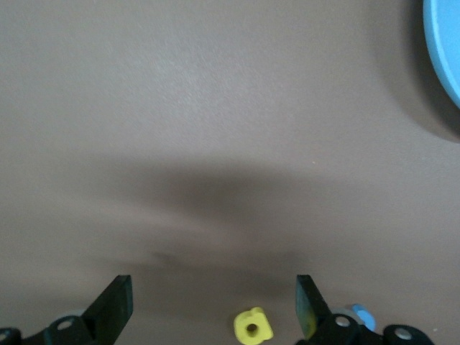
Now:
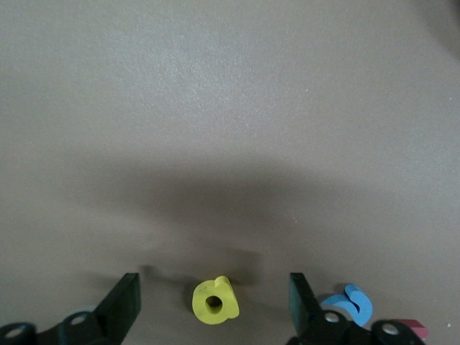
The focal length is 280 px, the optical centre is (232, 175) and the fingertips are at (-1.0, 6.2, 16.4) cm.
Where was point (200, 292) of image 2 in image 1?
[240, 321]
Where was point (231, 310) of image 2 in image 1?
[266, 333]
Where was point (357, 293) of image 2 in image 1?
[363, 313]
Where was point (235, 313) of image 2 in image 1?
[269, 335]
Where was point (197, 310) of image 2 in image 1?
[239, 335]
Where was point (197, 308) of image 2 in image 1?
[239, 334]
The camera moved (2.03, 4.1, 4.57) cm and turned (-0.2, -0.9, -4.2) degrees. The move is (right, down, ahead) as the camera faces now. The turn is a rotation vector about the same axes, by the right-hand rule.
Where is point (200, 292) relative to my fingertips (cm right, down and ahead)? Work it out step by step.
In image 1: (240, 321)
Lens distortion: small
With the camera's turn undone = (240, 321) rotated by (0.2, 0.9, 4.2) degrees = (234, 320)
Shift in x = 234 − 200 = 34 px
Pixels from centre = 234 − 232 = 2 px
Depth = (focal length × move right − pixels from centre × move ahead) ÷ shift = (280 × 2.03 − 2 × 4.57) ÷ 34 = (568.4 − 9.14) ÷ 34 = 559.26 ÷ 34 = 16.4 cm
Right of the camera = (x − centre x) × depth ÷ focal length = (200 − 232) × 16.4 ÷ 280 = -1.9 cm
Down from the camera = (y − centre y) × depth ÷ focal length = (292 − 175) × 16.4 ÷ 280 = 6.9 cm
Offset = (right, down, depth) − fingertips = (-1.9, 6.9, 16.4) − (-1.0, 6.2, 16.4) = (-0.9, 0.7, 0.0) cm
Between the fingers? yes
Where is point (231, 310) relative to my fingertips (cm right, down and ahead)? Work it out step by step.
In image 1: (266, 333)
Lens distortion: small
With the camera's turn undone = (266, 333) rotated by (0.2, 0.9, 4.2) degrees = (259, 334)
Shift in x = 259 − 231 = 28 px
Pixels from centre = 259 − 232 = 27 px
Depth = (focal length × move right − pixels from centre × move ahead) ÷ shift = (280 × 2.03 − 27 × 4.57) ÷ 28 = (568.4 − 123.39) ÷ 28 = 445.01 ÷ 28 = 15.9 cm
Right of the camera = (x − centre x) × depth ÷ focal length = (231 − 232) × 15.9 ÷ 280 = -0.1 cm
Down from the camera = (y − centre y) × depth ÷ focal length = (310 − 175) × 15.9 ÷ 280 = 7.7 cm
Offset = (right, down, depth) − fingertips = (-0.1, 7.7, 15.9) − (-1.0, 6.2, 16.4) = (0.9, 1.5, -0.5) cm
Between the fingers? maybe
